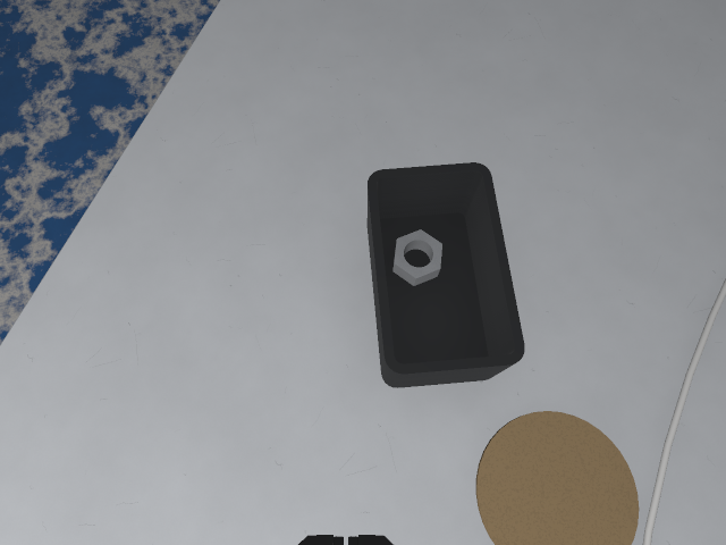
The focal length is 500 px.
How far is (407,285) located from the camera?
35.8cm

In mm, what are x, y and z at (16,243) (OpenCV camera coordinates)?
(-741, -62, 1076)

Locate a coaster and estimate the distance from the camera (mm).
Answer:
(555,484), 313 mm

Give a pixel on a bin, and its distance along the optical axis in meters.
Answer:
(461, 287), 0.358 meters

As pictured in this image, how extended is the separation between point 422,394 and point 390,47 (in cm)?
29.4

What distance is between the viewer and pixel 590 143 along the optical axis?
0.401m

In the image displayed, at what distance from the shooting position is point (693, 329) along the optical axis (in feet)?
1.147

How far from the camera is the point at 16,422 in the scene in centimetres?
33.1

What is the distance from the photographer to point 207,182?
1.283ft

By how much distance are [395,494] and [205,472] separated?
121mm

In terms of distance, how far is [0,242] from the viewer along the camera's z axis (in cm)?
107.7

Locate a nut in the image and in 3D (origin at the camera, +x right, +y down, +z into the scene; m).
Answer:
[418,244], at (0.039, -0.020, 0.360)

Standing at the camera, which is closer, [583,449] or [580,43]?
[583,449]

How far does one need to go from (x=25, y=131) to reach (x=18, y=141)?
0.029 metres

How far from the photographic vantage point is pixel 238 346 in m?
0.347

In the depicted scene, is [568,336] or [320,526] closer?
[320,526]

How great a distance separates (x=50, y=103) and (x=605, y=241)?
129.4cm

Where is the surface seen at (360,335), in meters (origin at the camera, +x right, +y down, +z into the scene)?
(-0.002, 0.044, 0.350)

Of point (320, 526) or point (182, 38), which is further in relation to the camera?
point (182, 38)

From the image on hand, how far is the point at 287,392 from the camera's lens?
1.105ft
